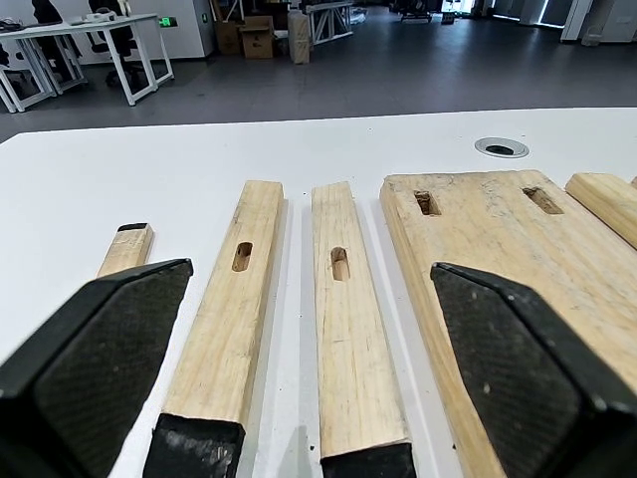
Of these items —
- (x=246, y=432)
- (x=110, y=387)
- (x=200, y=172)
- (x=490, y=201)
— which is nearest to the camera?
(x=110, y=387)

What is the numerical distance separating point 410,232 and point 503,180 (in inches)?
4.62

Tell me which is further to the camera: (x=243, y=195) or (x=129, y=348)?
(x=243, y=195)

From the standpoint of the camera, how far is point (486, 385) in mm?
67

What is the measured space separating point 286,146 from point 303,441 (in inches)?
13.21

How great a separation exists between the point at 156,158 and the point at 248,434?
350 millimetres

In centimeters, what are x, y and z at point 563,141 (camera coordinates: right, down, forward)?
(30.3, -14.0, 37.3)

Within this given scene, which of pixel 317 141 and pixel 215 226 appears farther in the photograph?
pixel 317 141

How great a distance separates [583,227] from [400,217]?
4.84 inches

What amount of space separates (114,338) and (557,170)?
40.9cm

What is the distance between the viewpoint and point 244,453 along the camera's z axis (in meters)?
0.135

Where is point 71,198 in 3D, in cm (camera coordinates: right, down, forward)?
(-25.5, -5.8, 31.0)

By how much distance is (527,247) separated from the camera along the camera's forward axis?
0.193 meters

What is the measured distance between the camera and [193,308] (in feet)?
0.646

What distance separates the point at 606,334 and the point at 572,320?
0.014m

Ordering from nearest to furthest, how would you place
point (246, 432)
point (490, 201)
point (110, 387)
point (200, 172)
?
point (110, 387) → point (246, 432) → point (490, 201) → point (200, 172)

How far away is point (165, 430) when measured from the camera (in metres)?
0.119

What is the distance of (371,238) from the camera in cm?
24.6

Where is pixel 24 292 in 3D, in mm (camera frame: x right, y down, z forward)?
(-211, 27, 214)

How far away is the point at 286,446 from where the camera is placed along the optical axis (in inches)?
5.41

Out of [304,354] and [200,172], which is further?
[200,172]

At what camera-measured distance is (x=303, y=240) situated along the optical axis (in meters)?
0.247

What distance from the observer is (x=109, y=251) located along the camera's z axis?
0.218 meters
